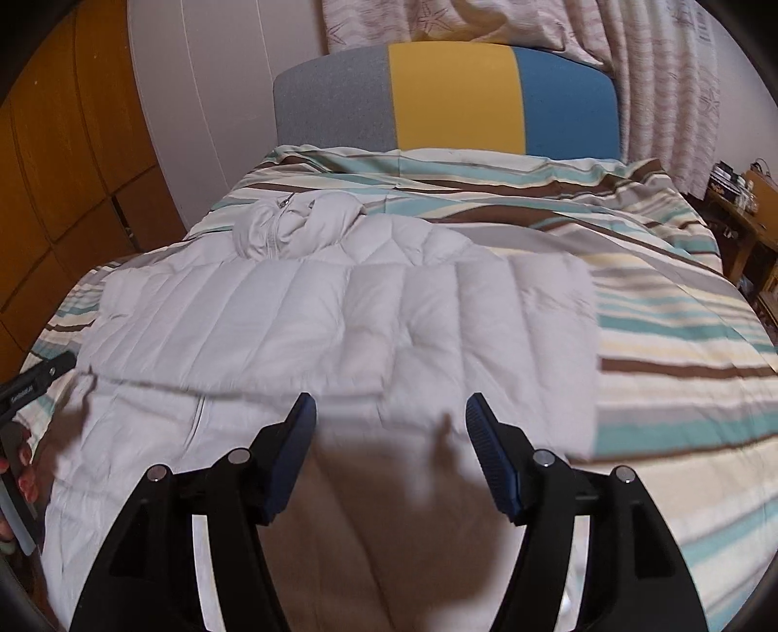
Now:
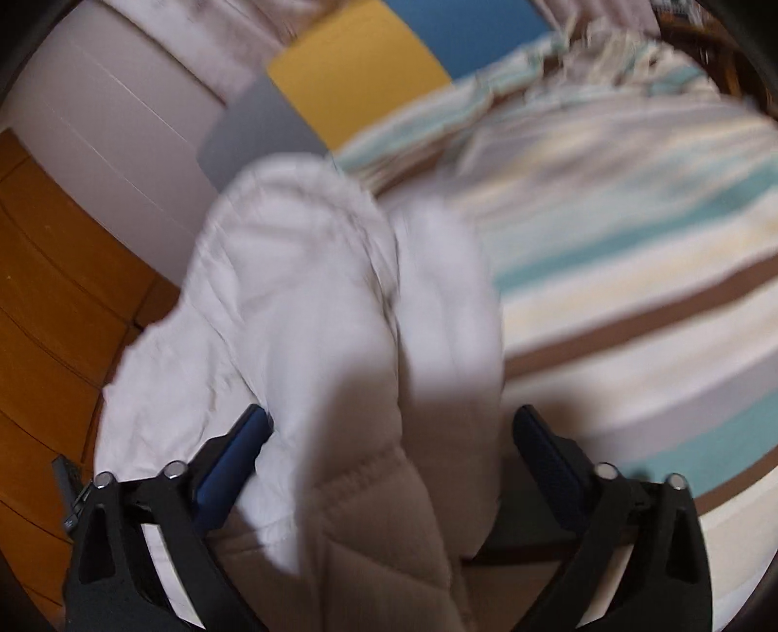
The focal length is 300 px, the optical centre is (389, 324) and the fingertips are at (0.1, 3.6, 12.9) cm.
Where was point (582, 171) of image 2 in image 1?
[626, 280]
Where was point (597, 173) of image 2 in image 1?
[633, 285]
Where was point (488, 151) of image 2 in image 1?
[576, 236]
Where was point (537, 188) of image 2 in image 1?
[599, 277]
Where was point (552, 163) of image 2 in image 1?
[614, 267]
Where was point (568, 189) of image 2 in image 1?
[615, 286]
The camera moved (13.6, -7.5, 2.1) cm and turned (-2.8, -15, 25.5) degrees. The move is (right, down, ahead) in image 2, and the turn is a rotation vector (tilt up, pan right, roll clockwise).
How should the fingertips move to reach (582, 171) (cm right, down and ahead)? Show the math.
In image 1: (626, 280)
Lens distortion: too large to triangulate
Depth: about 14.9 cm
Right of the camera: about 12.8 cm
Down from the camera: about -10.1 cm
Offset = (right, down, depth) - fingertips = (12.8, -10.1, 14.9) - (0.1, 3.6, 12.9) = (12.7, -13.7, 2.0) cm
If I closed now, would that point be between the fingertips? no
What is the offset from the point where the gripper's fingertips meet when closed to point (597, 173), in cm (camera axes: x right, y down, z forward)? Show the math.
In image 1: (633, 285)
Lens distortion: too large to triangulate
Depth: about 14.2 cm
Right of the camera: about 13.6 cm
Down from the camera: about -9.9 cm
Offset = (right, down, depth) - fingertips = (13.6, -9.9, 14.2) - (0.1, 3.6, 12.9) = (13.5, -13.5, 1.3) cm
If I closed now, would that point be between the fingertips? no
